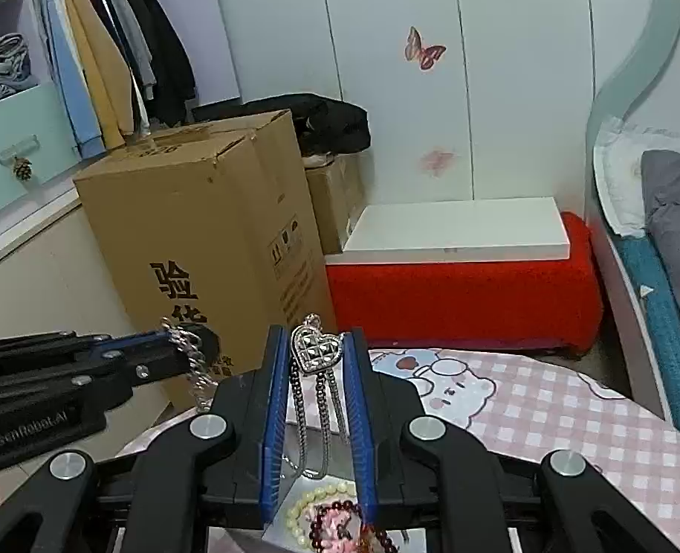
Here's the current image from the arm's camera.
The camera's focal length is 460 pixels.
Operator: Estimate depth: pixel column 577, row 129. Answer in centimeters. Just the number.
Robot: 120.3
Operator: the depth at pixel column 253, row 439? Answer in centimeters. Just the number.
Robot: 8.0
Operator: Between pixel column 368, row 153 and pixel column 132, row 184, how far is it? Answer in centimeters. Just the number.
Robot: 80.7
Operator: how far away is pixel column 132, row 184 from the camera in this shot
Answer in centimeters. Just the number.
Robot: 84.9
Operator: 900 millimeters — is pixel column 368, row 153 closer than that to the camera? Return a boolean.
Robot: False
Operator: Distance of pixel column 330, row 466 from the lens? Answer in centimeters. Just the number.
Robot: 32.5
